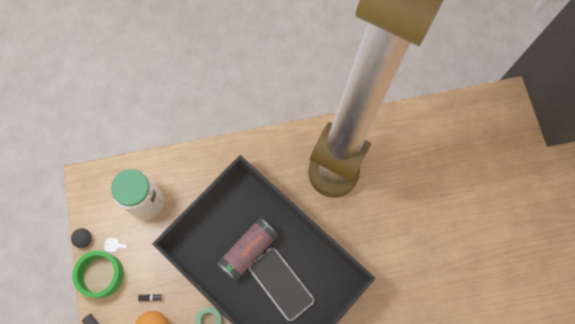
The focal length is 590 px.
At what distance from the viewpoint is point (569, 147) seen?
1347 millimetres

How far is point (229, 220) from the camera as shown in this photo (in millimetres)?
1290

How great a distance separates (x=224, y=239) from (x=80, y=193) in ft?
1.113

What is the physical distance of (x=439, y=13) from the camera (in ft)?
7.124

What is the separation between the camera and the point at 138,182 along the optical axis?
1.159 metres

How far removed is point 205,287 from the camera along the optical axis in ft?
4.105

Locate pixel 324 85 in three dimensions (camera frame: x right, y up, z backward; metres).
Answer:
(0.131, 0.271, -2.088)

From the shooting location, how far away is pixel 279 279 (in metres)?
1.249

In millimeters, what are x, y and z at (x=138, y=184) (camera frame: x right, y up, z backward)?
(-294, -45, -1158)

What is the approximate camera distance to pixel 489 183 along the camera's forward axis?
1322mm

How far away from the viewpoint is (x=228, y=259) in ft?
3.996

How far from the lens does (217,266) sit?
126.3 cm

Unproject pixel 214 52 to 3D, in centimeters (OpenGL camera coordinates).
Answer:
(-26.5, 39.8, -211.8)

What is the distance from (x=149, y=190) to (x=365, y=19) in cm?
60.6

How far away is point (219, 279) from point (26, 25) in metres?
1.418
